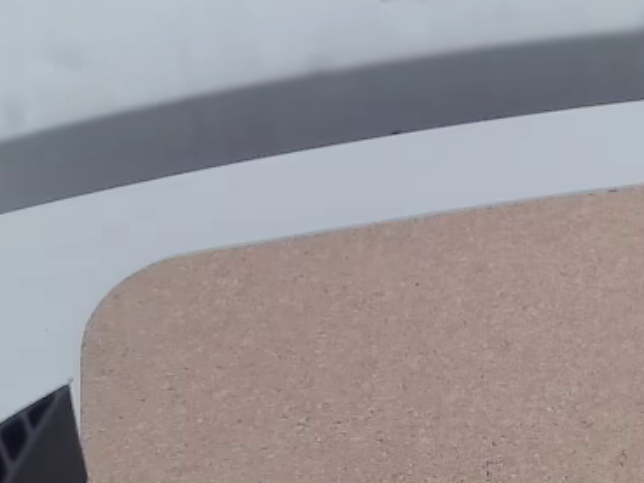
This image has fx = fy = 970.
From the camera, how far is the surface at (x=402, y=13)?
68.6 centimetres or so.
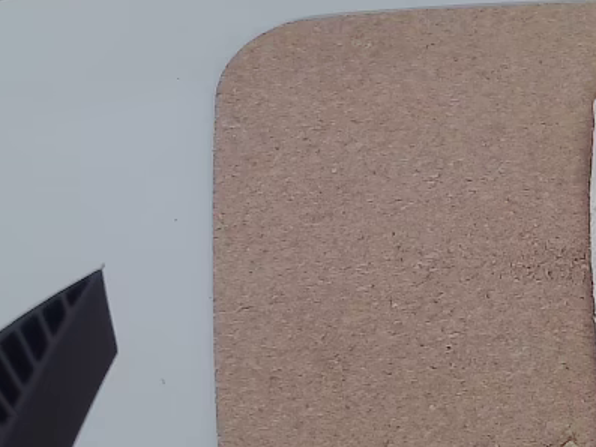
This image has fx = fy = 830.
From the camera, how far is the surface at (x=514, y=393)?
27.1 centimetres or so.
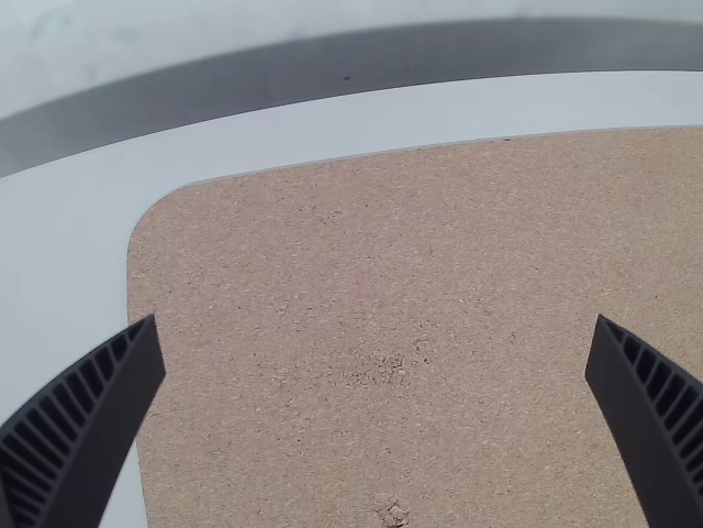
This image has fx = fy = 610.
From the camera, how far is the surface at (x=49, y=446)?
8.2 centimetres or so.
